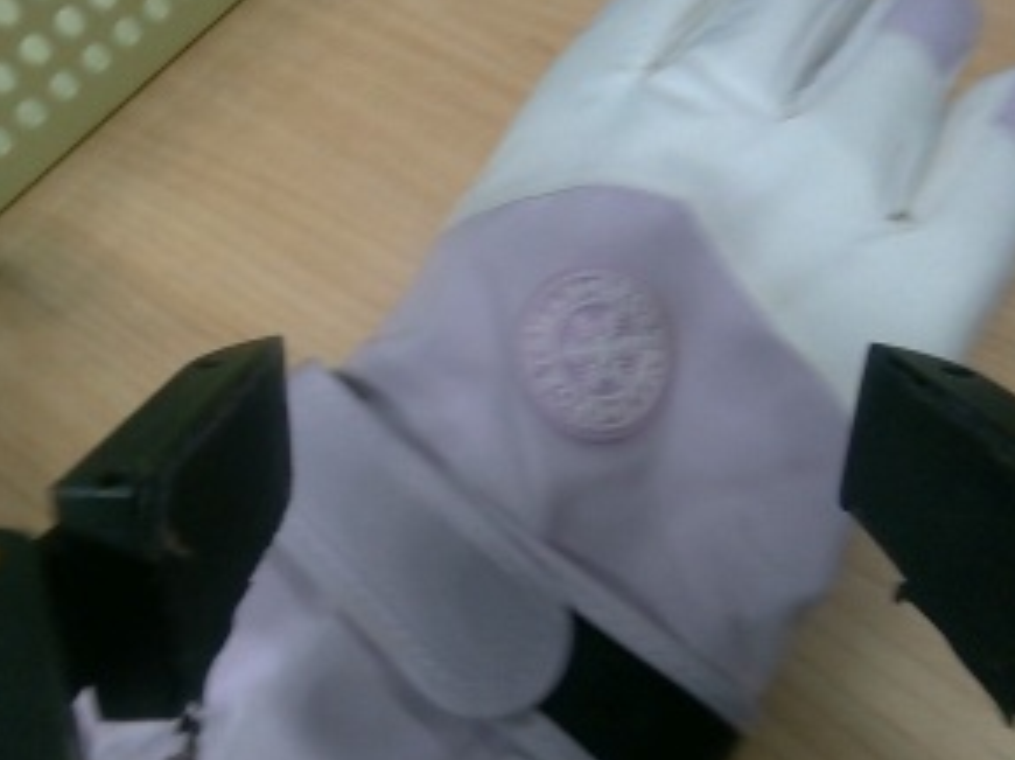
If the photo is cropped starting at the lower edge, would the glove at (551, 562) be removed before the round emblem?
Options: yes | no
yes
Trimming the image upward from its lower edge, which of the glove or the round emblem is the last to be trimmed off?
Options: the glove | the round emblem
the round emblem
